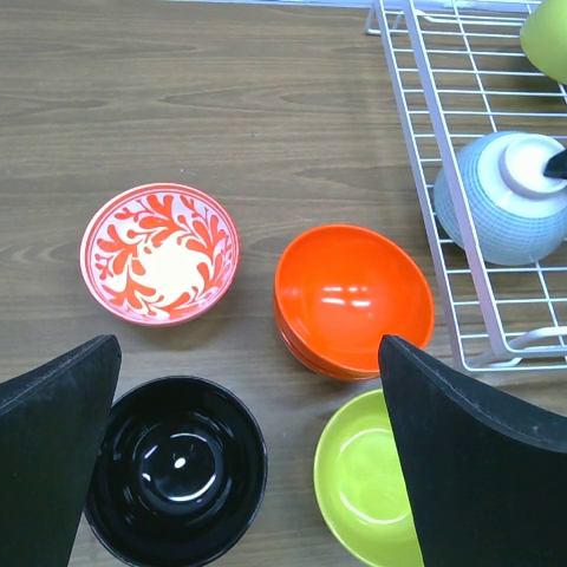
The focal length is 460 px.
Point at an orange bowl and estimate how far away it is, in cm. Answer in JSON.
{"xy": [350, 288], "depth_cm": 34.5}
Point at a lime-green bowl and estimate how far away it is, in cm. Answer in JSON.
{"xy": [360, 489], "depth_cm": 33.1}
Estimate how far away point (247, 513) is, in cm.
27.7
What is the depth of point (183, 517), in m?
0.303
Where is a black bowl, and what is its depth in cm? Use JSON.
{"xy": [178, 478], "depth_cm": 31.6}
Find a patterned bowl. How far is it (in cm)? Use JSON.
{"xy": [161, 251], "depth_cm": 38.0}
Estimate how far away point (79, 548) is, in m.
0.311
